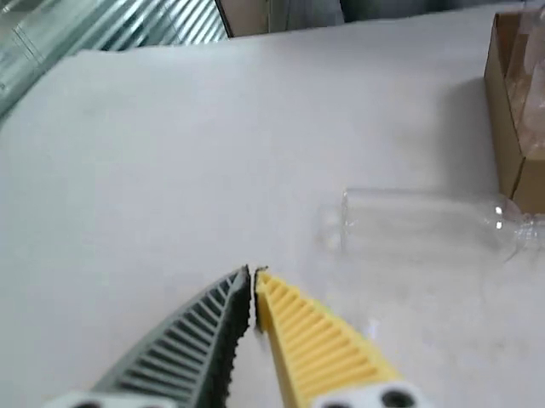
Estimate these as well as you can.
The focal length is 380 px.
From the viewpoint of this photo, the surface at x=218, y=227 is 12.6 in away.
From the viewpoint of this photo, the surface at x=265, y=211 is 12.5 in away.
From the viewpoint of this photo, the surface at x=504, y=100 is 11.0 in away.
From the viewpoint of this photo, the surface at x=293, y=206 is 12.3 in away.
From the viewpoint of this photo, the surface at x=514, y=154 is 9.8 in away.
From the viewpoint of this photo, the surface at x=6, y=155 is 17.9 in away.
